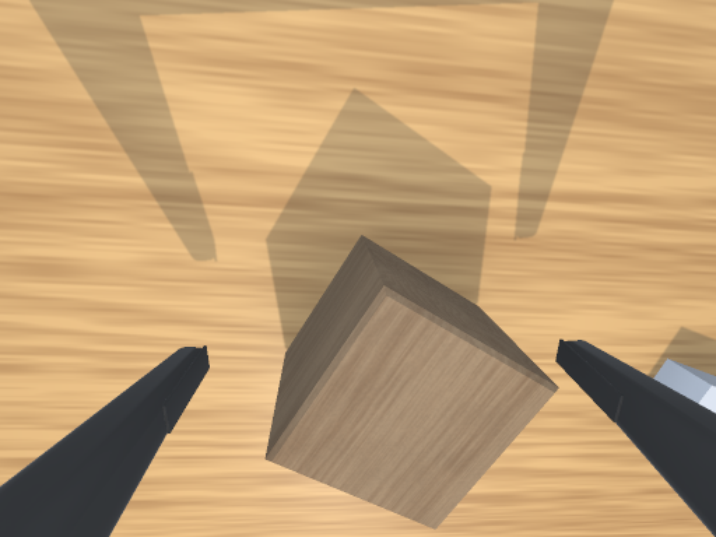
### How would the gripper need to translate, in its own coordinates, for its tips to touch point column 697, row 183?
109 millimeters to the right, 41 millimeters up, 37 millimeters forward

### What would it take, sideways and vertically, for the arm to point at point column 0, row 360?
126 millimeters to the left, 14 millimeters down

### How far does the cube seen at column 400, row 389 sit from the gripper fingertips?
About 20 millimeters

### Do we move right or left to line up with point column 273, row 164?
Left

